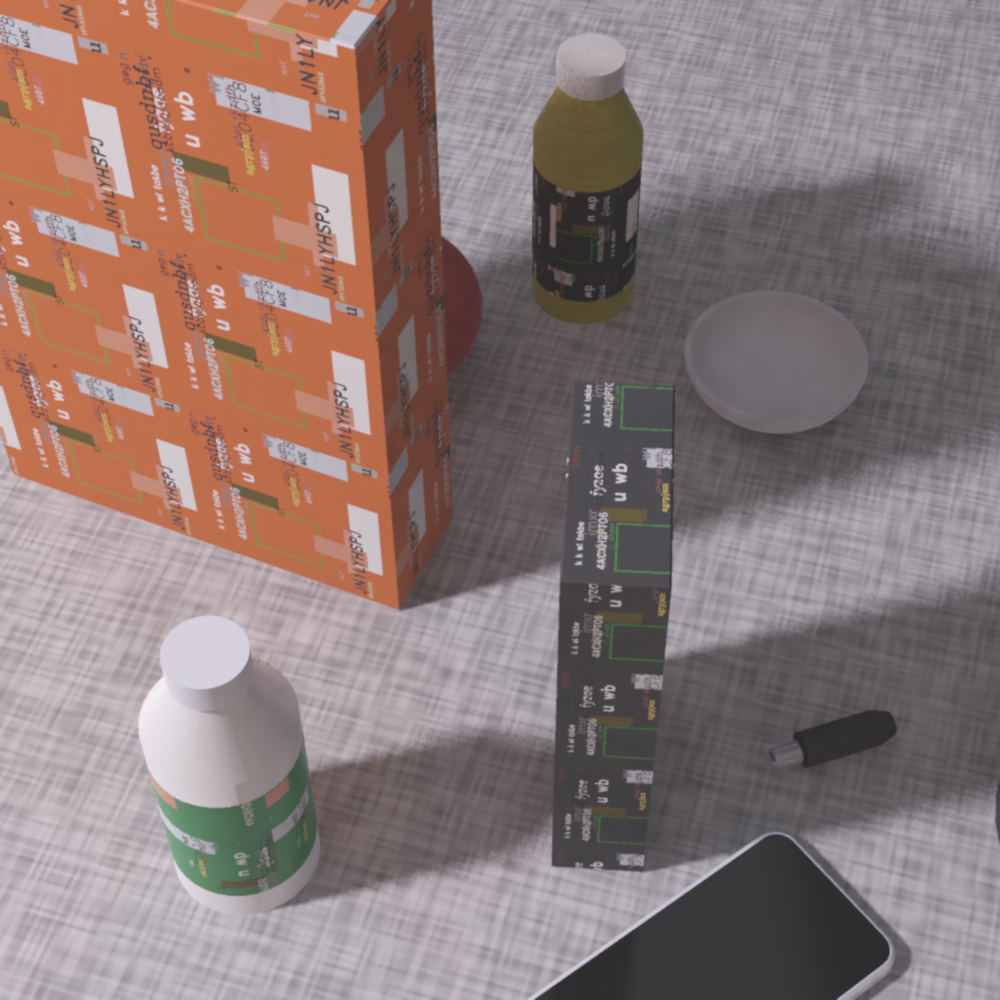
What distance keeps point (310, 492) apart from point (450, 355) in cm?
11.9

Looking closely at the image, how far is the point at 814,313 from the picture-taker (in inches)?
35.49

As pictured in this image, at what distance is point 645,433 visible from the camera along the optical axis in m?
0.639

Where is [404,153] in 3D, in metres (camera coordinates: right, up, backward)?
(-0.033, 0.119, -0.660)

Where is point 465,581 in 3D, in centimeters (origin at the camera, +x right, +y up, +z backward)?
(-1.5, -3.5, -82.8)

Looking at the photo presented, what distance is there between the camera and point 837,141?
1.012m

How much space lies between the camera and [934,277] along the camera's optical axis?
94.6 centimetres

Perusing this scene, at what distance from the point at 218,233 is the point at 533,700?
235 millimetres

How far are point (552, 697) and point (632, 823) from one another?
0.093 m

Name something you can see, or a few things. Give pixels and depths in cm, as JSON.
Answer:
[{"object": "bottle", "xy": [586, 186], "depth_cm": 86.0}, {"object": "box", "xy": [612, 621], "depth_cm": 61.4}]

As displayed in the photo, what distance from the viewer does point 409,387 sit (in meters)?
0.741

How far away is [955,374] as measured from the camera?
904 mm

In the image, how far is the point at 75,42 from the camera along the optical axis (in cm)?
64.3

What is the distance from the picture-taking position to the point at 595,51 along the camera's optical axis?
837 mm

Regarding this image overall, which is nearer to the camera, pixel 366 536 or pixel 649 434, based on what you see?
pixel 649 434

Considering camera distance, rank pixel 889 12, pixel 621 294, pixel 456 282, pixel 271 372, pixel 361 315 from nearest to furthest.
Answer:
pixel 361 315
pixel 271 372
pixel 456 282
pixel 621 294
pixel 889 12

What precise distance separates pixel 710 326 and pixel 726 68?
0.717 ft
